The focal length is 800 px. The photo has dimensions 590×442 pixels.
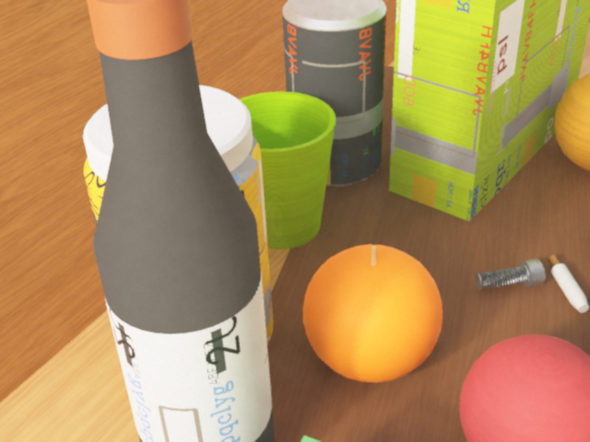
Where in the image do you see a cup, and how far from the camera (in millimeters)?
(293, 166), 457 millimeters

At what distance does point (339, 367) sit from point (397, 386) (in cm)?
3.9

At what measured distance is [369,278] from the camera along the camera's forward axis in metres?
0.381

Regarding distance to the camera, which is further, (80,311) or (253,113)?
(80,311)

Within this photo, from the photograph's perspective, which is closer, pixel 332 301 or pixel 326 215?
pixel 332 301

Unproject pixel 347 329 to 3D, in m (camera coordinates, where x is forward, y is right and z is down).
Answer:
(0.376, 0.025, 0.051)

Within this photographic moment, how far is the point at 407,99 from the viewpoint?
0.499 meters

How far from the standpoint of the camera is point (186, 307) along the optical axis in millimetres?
277

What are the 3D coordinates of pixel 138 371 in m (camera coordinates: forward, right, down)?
(0.303, -0.059, 0.057)

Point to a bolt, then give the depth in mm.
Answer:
(513, 275), 459 mm

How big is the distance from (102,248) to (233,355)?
2.53 inches

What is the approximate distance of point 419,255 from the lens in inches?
19.42

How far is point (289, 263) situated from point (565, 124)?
0.691 feet

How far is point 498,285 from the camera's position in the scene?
1.507 feet

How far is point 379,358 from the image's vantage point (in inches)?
14.85

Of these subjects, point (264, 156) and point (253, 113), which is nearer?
point (264, 156)

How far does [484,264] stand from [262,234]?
0.162 m

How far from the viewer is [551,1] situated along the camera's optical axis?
0.497 meters

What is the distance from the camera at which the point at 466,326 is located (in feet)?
1.453
